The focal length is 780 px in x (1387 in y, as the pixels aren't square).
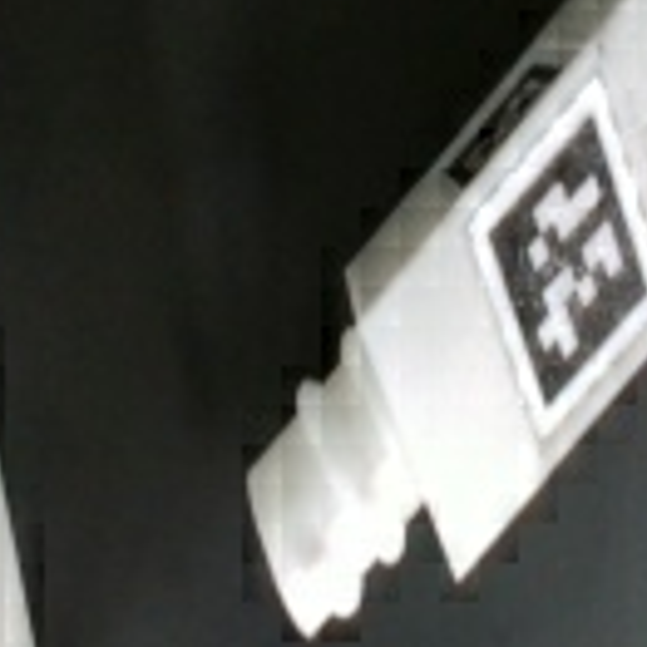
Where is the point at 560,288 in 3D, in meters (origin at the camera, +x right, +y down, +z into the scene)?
(0.038, -0.003, 0.123)

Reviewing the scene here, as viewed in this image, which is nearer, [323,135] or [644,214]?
[644,214]

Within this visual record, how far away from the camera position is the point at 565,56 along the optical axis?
0.412 ft

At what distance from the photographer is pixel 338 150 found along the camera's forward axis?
0.149m

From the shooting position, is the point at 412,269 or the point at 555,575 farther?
the point at 555,575

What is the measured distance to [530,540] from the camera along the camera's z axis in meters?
0.159

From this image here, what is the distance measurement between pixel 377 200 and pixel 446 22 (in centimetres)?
2.3

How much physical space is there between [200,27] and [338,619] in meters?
0.070

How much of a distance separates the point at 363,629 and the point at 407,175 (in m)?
0.053

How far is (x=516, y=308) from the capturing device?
12.3 cm

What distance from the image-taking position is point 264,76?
5.79 inches

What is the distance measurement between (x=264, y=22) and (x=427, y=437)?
54 mm

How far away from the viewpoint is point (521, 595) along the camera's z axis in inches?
6.31

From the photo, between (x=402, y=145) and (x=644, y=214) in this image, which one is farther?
(x=402, y=145)

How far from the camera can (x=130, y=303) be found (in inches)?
5.93

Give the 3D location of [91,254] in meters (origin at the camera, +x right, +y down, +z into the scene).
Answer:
(-0.042, -0.007, 0.149)

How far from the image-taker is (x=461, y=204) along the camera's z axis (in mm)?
122

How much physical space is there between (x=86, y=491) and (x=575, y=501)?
0.097m

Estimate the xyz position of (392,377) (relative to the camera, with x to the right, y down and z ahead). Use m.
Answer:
(0.011, 0.005, 0.123)

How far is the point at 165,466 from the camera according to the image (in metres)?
0.154
